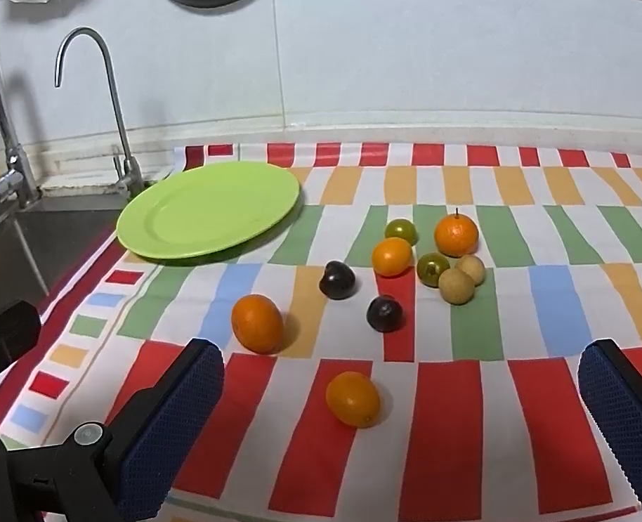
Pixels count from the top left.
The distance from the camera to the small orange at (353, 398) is 0.246 m.
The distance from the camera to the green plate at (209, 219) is 0.486 m.
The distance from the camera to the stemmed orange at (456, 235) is 0.369 m.
